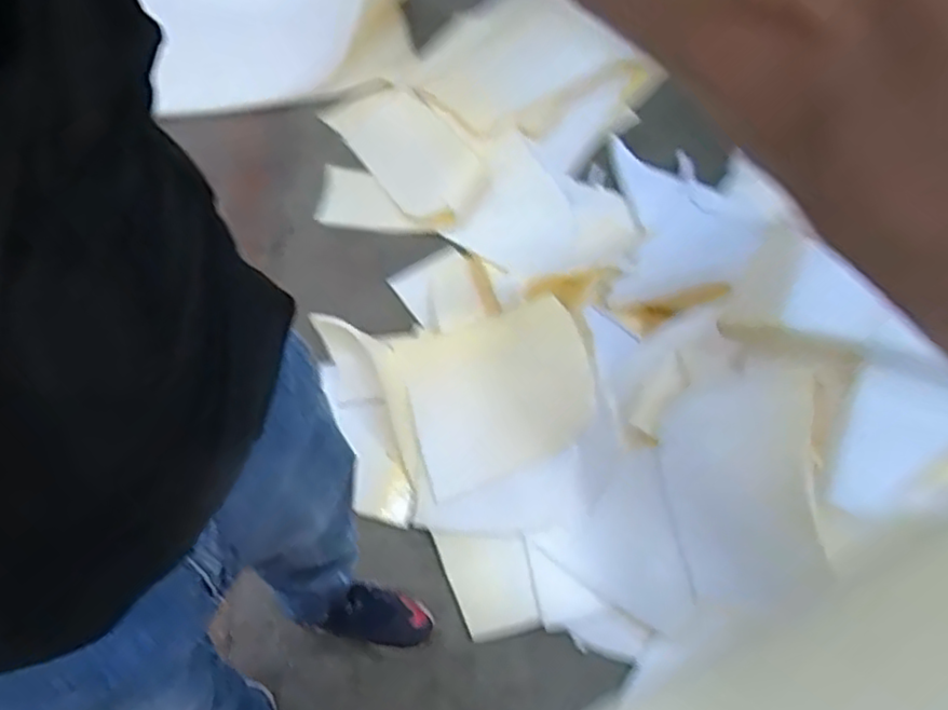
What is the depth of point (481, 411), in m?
1.327
